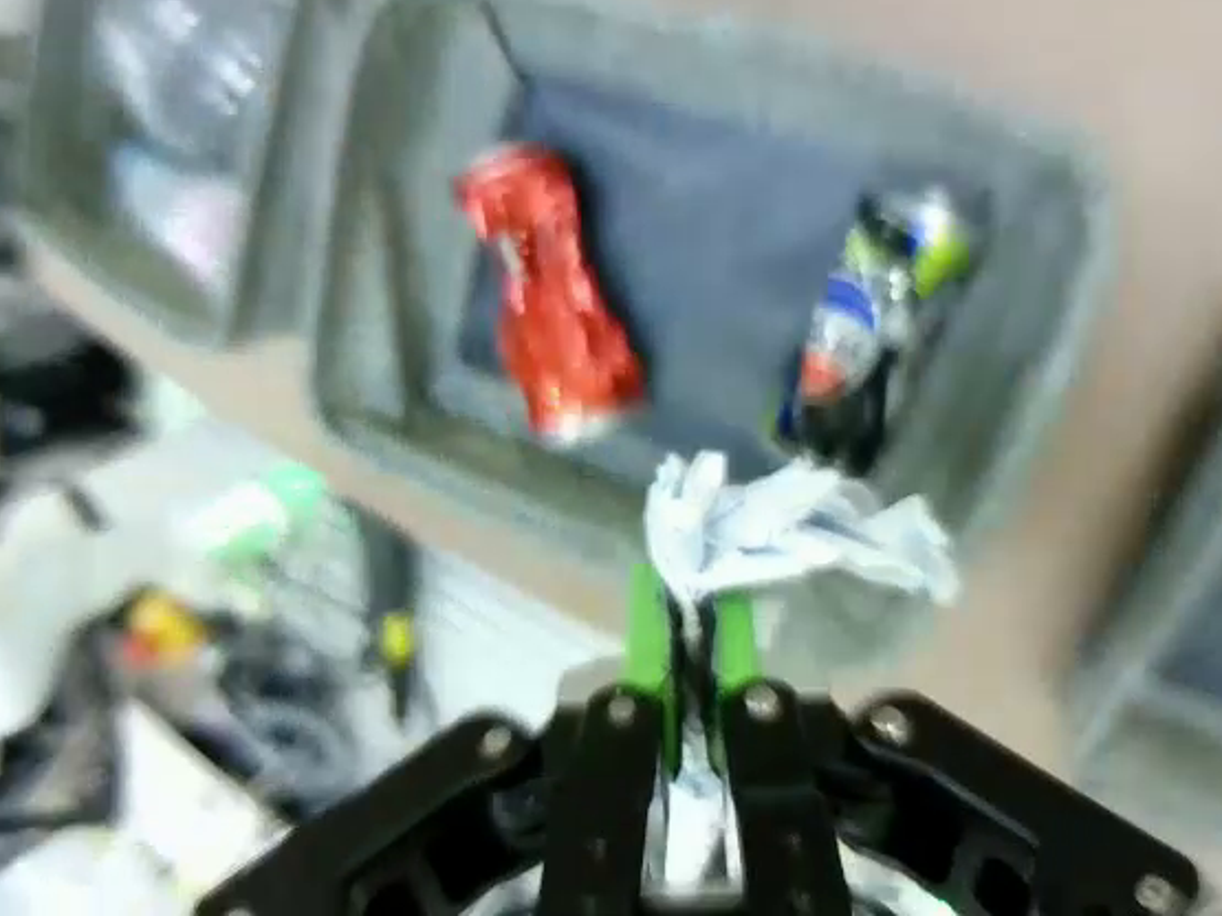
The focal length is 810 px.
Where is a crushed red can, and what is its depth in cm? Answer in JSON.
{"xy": [566, 353], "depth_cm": 33.5}
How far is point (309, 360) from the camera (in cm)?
33.8
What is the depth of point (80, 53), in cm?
44.0
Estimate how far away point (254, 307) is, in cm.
38.1
